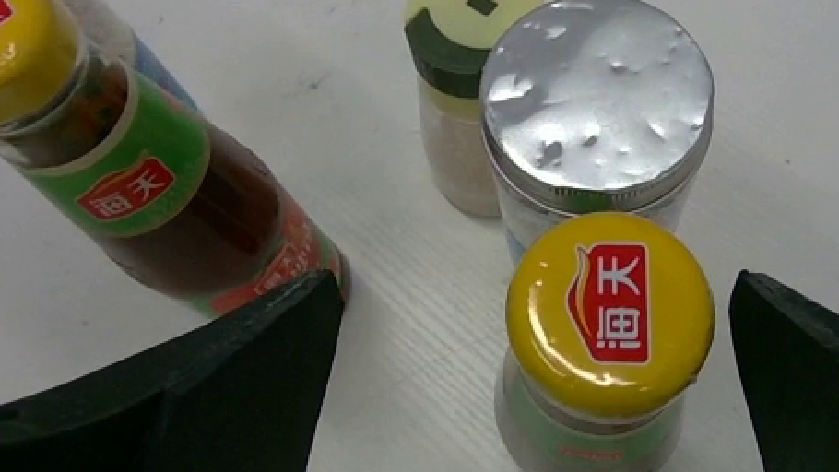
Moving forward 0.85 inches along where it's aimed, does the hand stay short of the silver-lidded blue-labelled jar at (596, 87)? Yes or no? Yes
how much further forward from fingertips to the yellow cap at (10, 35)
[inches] Still 1.2 inches.
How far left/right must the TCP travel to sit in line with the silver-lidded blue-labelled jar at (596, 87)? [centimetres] From here, 1.6 centimetres to the right.
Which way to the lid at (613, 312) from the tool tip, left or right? For the lid at (613, 312), it's right.
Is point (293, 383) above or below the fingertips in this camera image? Point (293, 383) appears below the fingertips in the camera image.
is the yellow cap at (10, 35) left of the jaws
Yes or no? Yes
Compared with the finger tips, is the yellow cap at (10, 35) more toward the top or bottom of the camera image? The yellow cap at (10, 35) is nearer the top of the camera image than the finger tips.
